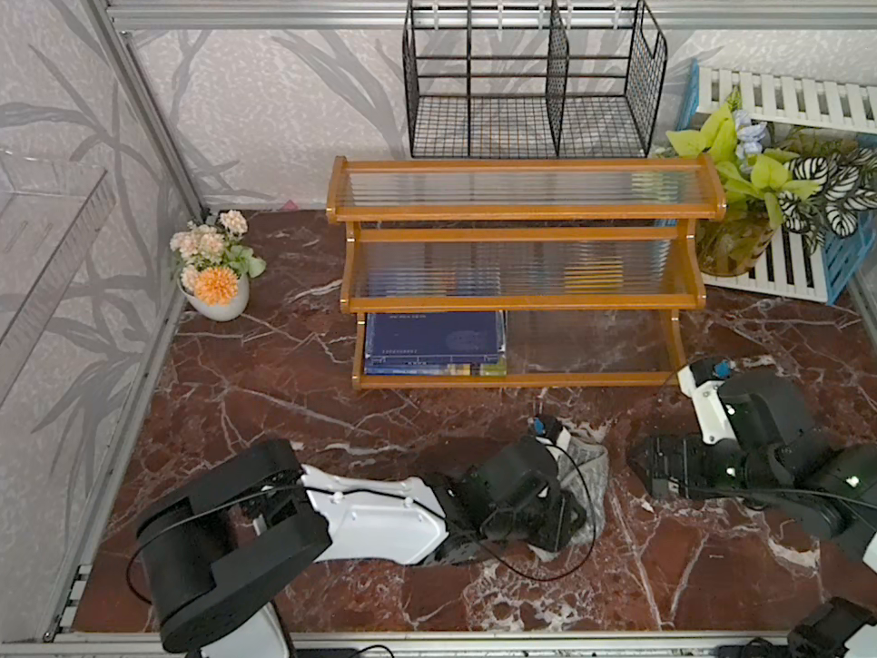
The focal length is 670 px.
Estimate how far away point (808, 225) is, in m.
0.893
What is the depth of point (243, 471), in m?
0.488
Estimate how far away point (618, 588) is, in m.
0.821
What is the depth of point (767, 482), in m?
0.618
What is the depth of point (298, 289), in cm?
112.4
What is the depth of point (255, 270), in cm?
103.6
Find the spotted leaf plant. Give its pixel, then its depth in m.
(846, 191), 0.899 m
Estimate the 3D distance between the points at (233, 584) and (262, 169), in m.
0.889
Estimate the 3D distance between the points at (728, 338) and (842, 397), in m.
0.178
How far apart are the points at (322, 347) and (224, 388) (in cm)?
15.4
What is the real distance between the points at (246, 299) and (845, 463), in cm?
86.7
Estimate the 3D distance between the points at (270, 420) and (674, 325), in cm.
61.4
